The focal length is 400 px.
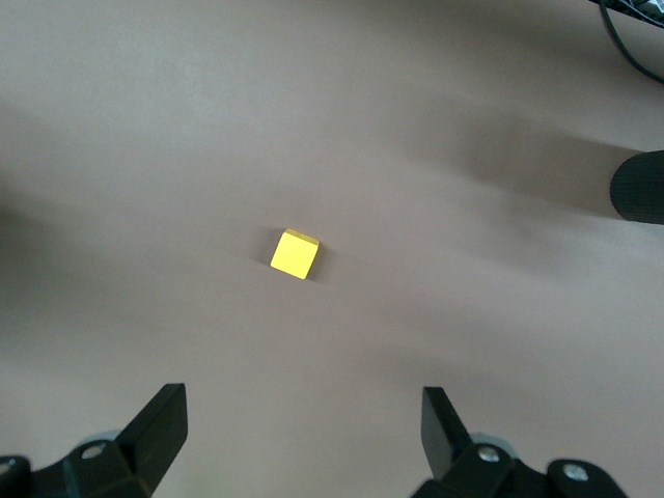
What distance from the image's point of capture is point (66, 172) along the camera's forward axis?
0.556 meters

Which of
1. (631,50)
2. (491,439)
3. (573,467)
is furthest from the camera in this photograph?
(491,439)

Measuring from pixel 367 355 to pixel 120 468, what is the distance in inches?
20.07

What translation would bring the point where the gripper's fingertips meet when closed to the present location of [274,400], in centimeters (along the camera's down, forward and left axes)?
(16.8, 44.4, 8.1)

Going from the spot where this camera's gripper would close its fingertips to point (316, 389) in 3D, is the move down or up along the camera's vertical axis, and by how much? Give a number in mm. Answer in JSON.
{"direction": "down", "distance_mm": 149}

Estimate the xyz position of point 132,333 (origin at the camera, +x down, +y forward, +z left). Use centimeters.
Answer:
(12.3, 59.3, 30.1)

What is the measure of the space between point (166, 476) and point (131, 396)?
0.474 feet

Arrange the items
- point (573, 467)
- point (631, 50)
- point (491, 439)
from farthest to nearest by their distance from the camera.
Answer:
point (491, 439)
point (631, 50)
point (573, 467)

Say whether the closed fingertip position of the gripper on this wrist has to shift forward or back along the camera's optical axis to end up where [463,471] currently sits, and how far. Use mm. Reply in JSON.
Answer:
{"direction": "back", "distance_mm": 65}

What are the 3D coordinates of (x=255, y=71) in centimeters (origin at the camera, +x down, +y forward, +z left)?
(-23.9, 53.1, 10.5)

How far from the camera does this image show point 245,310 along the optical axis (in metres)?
0.585

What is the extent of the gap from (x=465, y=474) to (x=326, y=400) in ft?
1.769

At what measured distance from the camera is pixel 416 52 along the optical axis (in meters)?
0.524

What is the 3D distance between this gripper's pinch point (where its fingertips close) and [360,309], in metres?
0.422

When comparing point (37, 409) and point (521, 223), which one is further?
point (37, 409)

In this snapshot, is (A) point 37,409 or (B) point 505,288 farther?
(A) point 37,409

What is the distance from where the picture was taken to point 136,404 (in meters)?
0.612

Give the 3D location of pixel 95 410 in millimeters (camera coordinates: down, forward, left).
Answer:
(247, 615, 369)

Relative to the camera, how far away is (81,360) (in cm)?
60.2

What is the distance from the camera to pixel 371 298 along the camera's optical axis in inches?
22.81

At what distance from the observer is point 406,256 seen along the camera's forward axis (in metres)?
0.569

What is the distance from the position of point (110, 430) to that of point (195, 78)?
1.781ft

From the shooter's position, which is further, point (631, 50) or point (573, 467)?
point (631, 50)

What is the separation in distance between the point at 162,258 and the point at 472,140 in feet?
1.521

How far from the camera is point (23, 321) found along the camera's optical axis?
593 mm

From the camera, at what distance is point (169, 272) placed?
57.7 cm

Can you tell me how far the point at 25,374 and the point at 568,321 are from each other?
81.7cm
